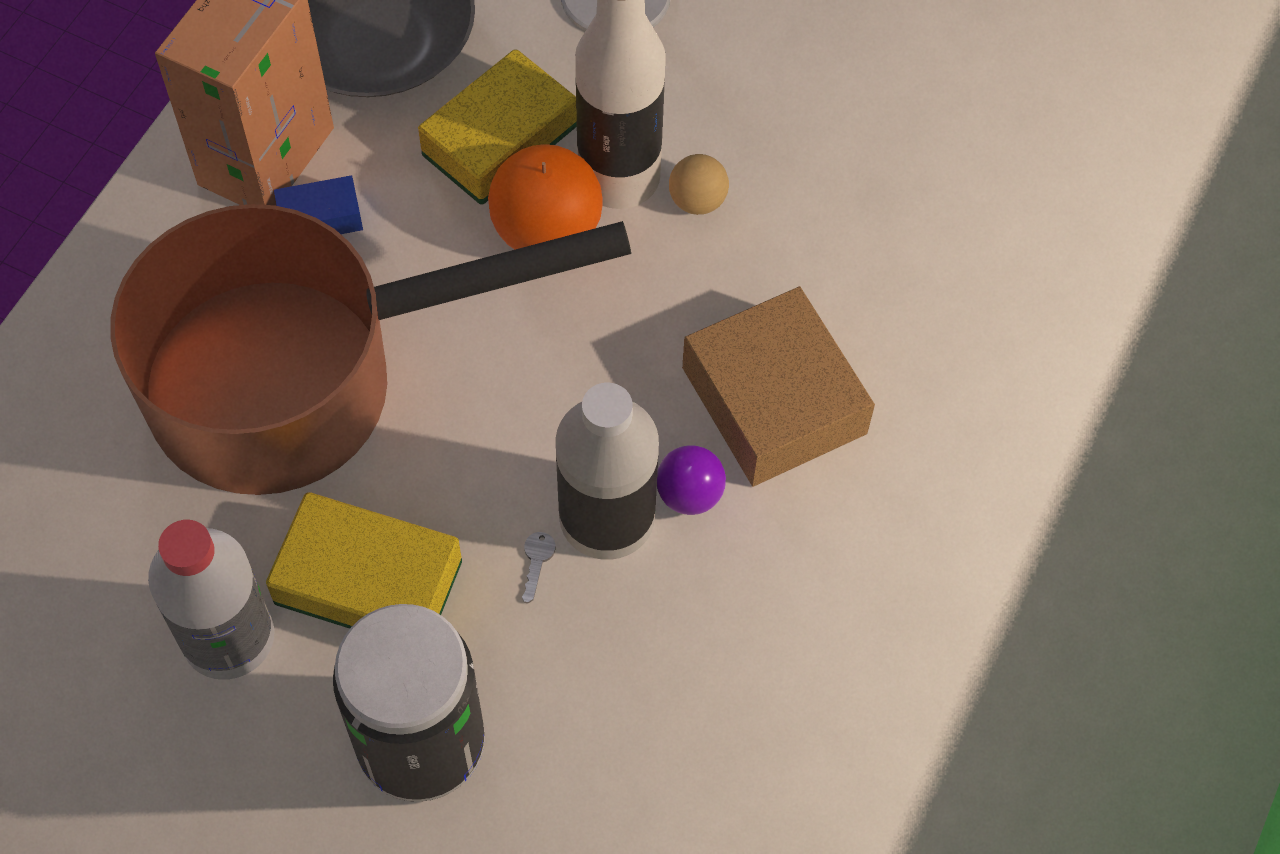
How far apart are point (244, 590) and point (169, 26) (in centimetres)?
127.6

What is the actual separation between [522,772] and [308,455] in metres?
0.248

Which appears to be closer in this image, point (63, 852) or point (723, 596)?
point (63, 852)

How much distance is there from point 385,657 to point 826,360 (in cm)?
37.7

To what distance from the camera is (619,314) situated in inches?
54.96

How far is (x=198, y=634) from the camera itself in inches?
47.21

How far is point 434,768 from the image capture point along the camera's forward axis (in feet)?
3.870

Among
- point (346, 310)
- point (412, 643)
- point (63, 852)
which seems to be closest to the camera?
point (412, 643)

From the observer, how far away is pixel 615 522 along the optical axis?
49.60 inches

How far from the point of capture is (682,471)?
4.239ft

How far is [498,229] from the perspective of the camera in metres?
1.383

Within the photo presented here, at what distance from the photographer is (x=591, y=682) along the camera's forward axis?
1.273m

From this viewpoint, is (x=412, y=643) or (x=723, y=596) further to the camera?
(x=723, y=596)

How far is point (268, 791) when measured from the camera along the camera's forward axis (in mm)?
1238

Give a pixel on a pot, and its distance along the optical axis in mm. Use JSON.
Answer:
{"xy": [283, 338], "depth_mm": 1379}

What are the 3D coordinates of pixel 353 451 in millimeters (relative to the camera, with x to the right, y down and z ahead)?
(-192, 16, 1338)

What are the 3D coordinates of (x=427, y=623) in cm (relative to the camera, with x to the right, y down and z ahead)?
(-12.1, 11.2, 114.0)

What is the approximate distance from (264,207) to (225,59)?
98 mm
